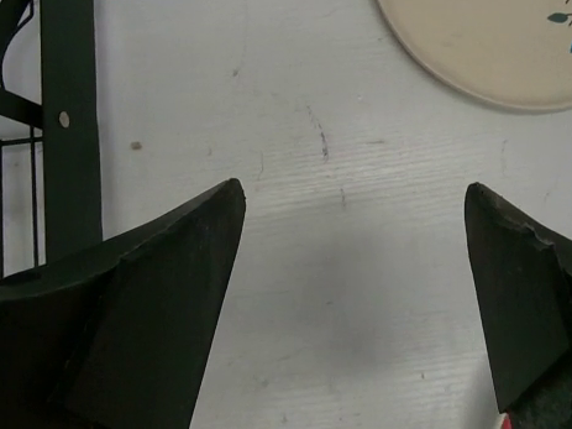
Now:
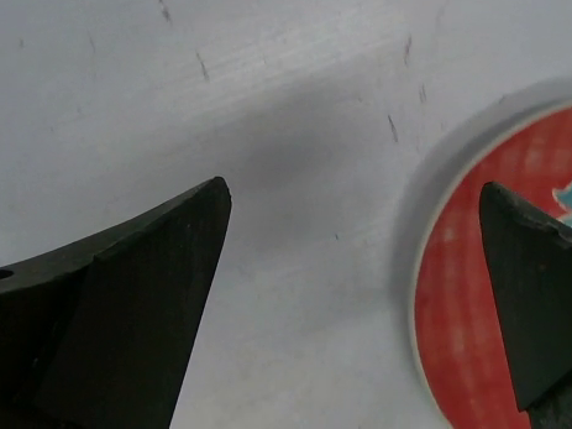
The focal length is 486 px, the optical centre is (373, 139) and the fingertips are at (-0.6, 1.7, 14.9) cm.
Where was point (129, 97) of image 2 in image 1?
[278, 210]
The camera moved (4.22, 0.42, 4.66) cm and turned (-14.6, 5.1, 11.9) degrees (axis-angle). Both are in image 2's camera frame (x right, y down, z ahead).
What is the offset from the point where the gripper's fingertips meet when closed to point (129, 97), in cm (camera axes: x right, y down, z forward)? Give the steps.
Same point in image 1: (278, 210)
Lens distortion: small
Corrected for the turn = (278, 210) rotated by (14.6, -5.1, -11.9) degrees = (238, 109)
Shift in x = 238 - 129 = 109 px
Pixels from centre = 238 - 373 = -135 px
Depth = (focal length * move right - pixels from centre * move ahead) / shift = (486 * 4.22 - (-135) * 4.66) / 109 = (2050.92 - (-629.1)) / 109 = 2680.02 / 109 = 24.6 cm
Right of the camera ≈ -12.5 cm
Down from the camera ≈ -2.2 cm
From the fingertips = (right, down, depth) - fingertips = (-12.5, -2.2, 24.6) - (-0.6, 1.7, 14.9) = (-11.9, -3.9, 9.7) cm
Would the fingertips close on that exact spot? no
